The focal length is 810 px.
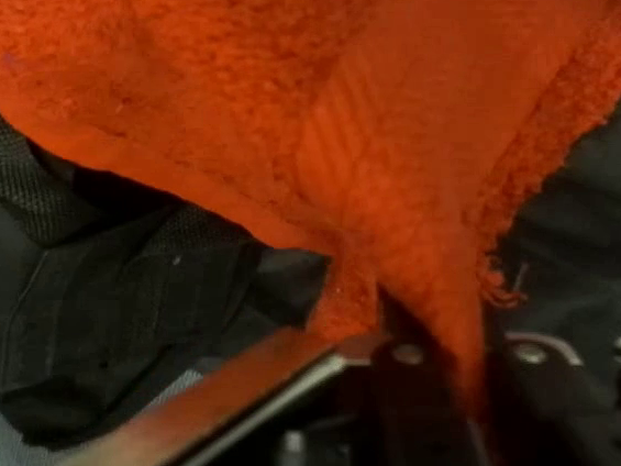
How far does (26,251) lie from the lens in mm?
303

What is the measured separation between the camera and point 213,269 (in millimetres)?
342

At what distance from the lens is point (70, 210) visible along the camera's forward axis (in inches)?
11.79

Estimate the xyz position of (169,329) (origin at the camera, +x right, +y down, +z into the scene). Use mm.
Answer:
(-61, 42, 347)

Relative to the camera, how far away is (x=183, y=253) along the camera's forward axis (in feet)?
1.081

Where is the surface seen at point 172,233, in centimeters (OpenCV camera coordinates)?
(-5.6, 0.0, 32.3)

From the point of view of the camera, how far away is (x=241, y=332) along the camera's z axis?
0.374m

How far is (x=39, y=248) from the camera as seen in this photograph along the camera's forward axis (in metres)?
0.302

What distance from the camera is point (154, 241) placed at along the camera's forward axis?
32.2 centimetres

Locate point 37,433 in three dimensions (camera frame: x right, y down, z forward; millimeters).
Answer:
(-129, 95, 378)

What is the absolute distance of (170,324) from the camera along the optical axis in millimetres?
345

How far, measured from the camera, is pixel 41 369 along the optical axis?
342 millimetres
